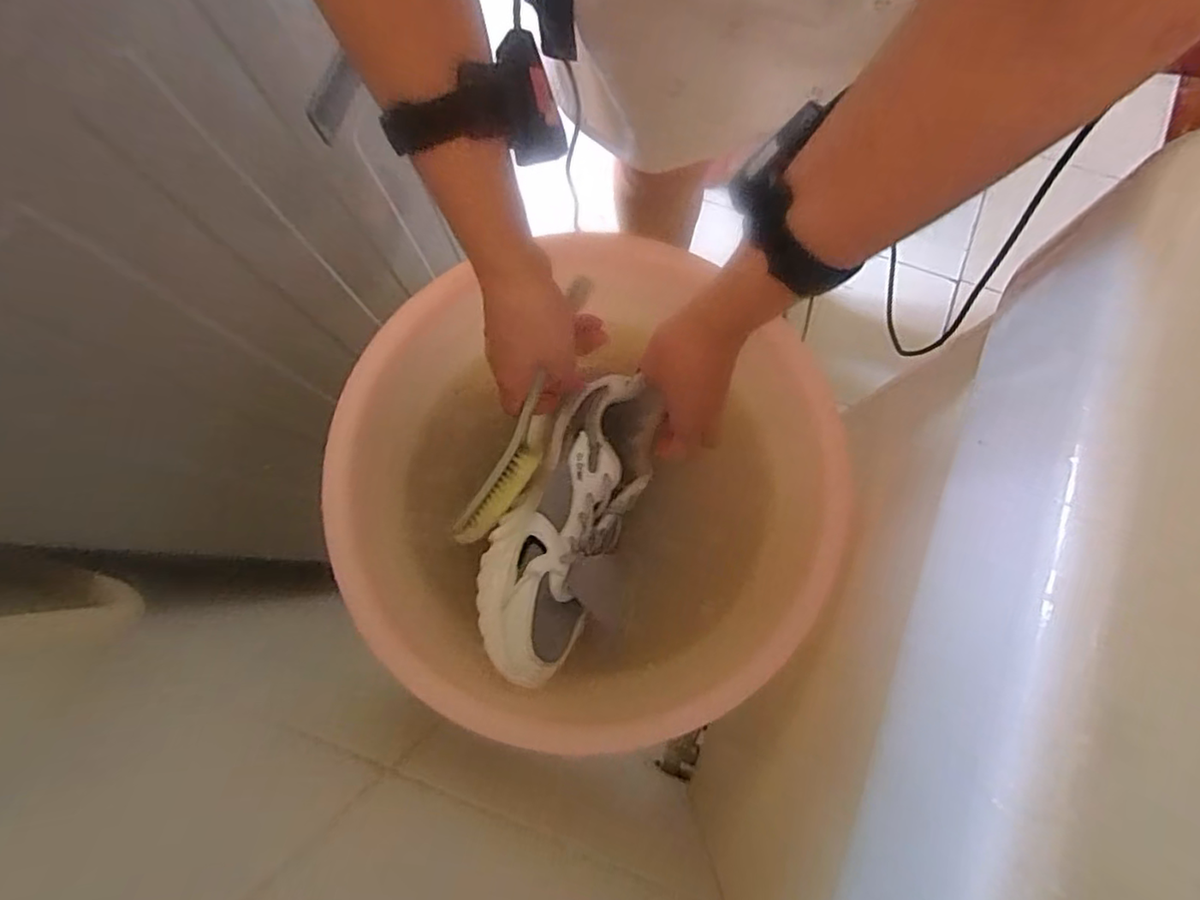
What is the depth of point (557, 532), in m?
0.443
